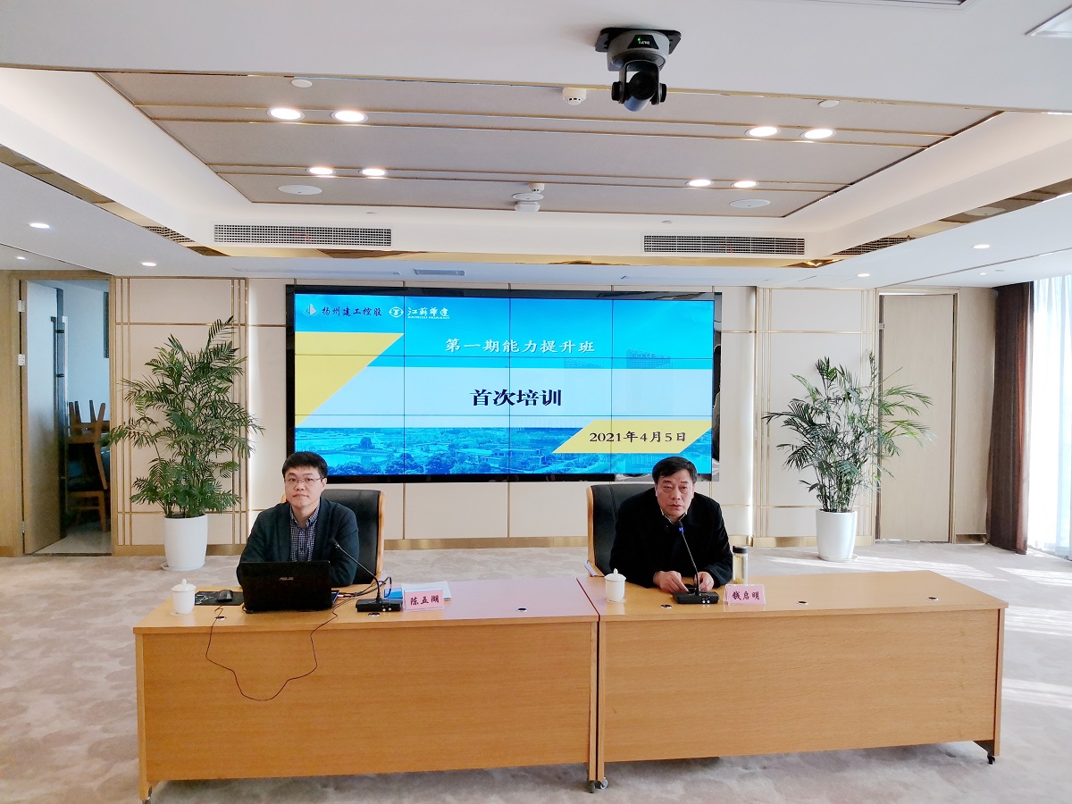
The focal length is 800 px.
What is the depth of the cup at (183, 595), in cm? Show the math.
Opposite edges: (183, 579), (183, 615)
True size ≈ 14.4 cm
Size in pixels = 615 - 579 = 36 px
Depth = focal length × true size / size in pixels = 800 × 14.4 / 36 = 320.0 cm
